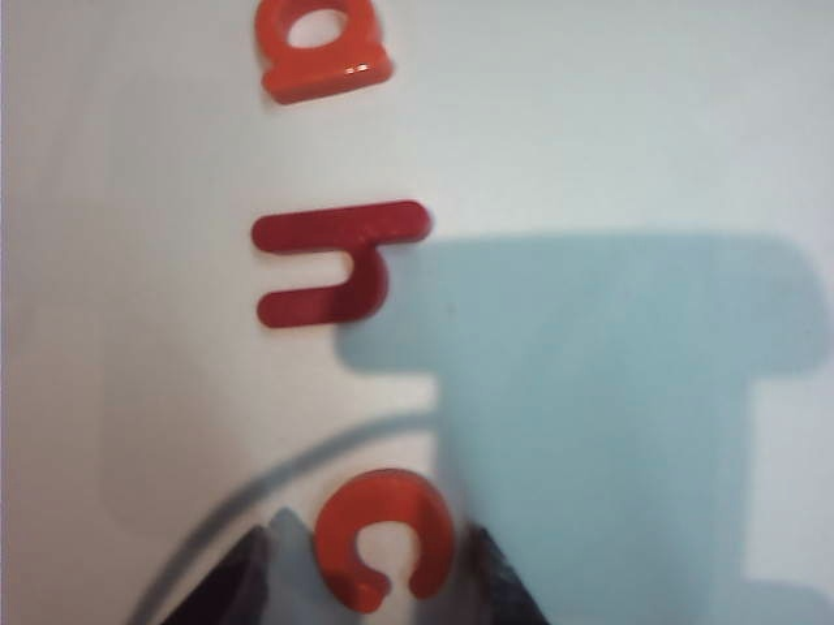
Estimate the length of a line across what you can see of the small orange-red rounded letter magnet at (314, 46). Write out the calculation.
Real size ≈ 2.1 cm
Edge pixels: (265, 53), (380, 38)
Apparent size = √((380 - 265)² + (53 - 38)²) = 116 px
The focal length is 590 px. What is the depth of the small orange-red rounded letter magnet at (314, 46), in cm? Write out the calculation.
Distance = focal length × real size / apparent size = 590 × 2.1 / 116 = 10.7 cm
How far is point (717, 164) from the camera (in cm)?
10.0
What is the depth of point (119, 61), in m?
0.116
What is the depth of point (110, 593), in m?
0.112
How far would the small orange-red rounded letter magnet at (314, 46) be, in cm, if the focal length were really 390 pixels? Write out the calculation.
Distance = focal length × real size / apparent size = 390 × 2.1 / 116 = 7.1 cm
